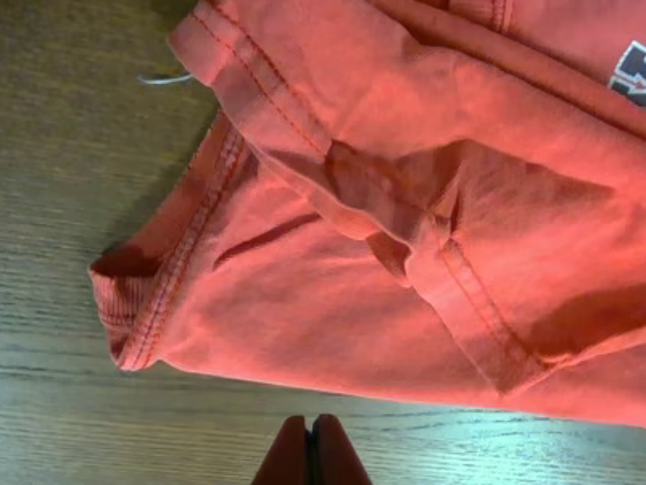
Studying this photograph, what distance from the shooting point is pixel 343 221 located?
161mm

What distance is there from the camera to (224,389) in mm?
198

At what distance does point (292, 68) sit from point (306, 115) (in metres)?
0.013

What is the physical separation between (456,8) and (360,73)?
4.5cm

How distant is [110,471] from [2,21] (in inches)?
6.48

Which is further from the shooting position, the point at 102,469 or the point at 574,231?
the point at 102,469

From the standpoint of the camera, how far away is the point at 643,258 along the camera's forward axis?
189 millimetres

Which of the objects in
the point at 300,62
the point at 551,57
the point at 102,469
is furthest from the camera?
the point at 102,469

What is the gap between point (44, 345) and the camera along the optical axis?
7.30 inches

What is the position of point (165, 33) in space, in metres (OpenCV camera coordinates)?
(-0.049, -0.064, 0.161)

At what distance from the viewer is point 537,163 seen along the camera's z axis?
0.558 ft

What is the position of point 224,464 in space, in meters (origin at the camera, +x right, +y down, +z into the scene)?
(-0.040, 0.090, 0.208)

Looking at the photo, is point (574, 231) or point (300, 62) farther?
point (574, 231)

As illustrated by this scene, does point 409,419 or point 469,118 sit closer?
point 469,118

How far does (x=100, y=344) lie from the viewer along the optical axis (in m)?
0.188

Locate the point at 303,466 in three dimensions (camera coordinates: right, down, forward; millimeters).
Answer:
(-3, 31, 72)

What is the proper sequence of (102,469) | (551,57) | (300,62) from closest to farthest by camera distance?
1. (300,62)
2. (551,57)
3. (102,469)

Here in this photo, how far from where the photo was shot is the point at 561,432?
0.222m

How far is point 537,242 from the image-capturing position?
0.174 metres

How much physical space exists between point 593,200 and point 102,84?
0.163 meters

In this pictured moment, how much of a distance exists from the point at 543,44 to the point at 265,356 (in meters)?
0.141

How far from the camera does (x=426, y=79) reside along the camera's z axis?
6.04 inches

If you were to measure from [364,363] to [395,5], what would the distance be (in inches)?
4.78
